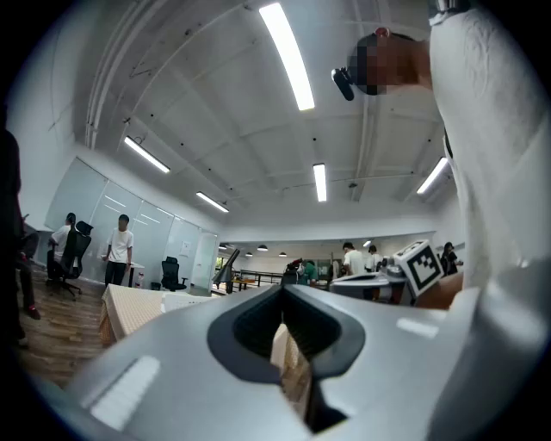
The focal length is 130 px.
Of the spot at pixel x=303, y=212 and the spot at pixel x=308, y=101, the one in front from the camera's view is the spot at pixel x=308, y=101.
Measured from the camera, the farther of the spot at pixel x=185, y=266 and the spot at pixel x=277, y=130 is the spot at pixel x=185, y=266.
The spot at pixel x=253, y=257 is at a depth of 5.74 m.
